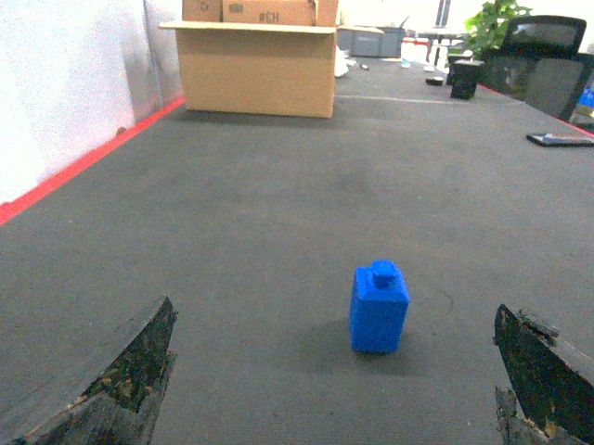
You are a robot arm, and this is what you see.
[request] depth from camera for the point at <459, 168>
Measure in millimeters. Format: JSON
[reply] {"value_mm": 831}
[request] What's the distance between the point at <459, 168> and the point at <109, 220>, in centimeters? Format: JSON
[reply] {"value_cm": 70.2}
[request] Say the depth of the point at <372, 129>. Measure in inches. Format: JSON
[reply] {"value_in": 41.9}
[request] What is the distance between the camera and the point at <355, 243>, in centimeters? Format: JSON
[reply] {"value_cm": 54.0}
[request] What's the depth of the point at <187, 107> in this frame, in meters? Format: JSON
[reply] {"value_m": 1.153}
